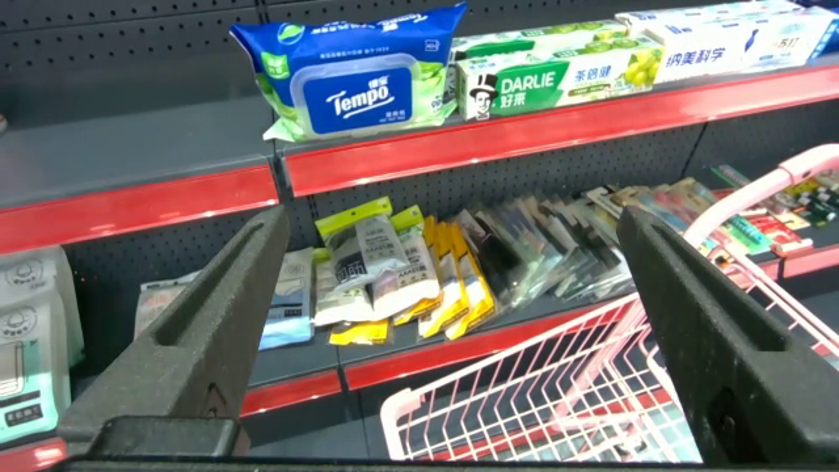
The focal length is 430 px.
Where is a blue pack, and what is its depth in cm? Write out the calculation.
Location: (350, 78)
Opposite edges: (258, 84), (446, 65)
Size in the image = sqrt((446 - 258)^2 + (84 - 65)^2) = 189 px
Actual size: about 16.8 cm
Depth = focal length * actual size / size in the image = 430 * 16.8 / 189 = 38.2 cm
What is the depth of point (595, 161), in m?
0.963
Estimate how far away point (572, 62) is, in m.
0.434
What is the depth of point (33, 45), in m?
0.558
